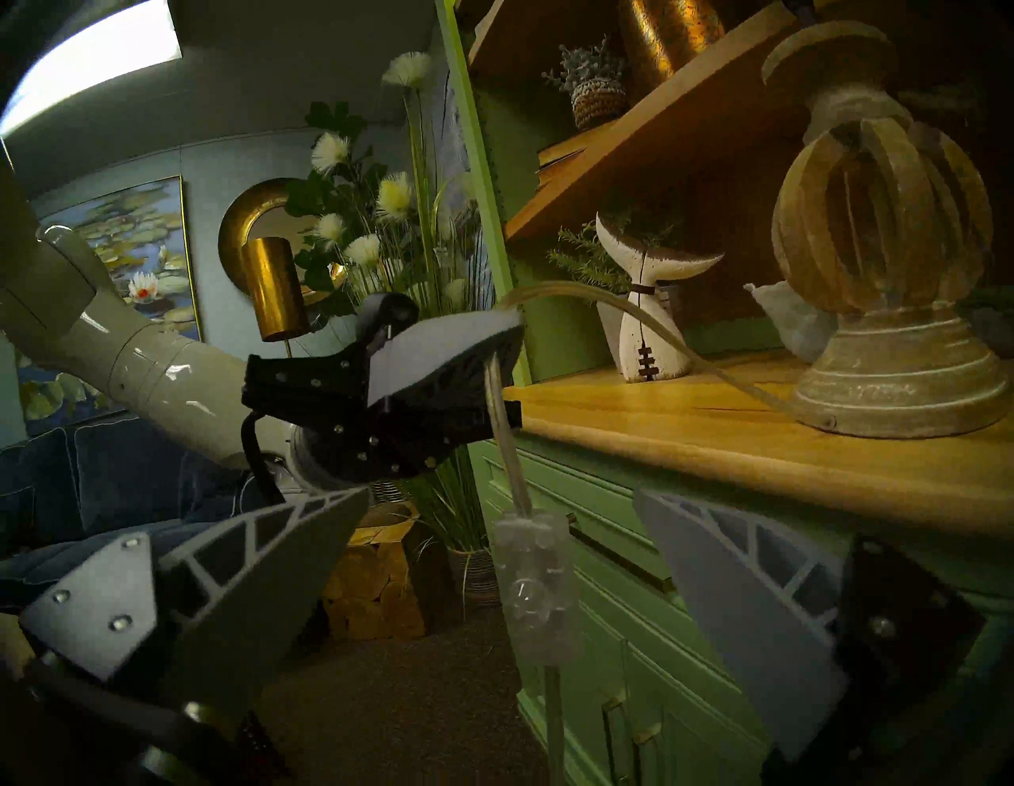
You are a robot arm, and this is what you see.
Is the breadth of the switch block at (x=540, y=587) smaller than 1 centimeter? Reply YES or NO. NO
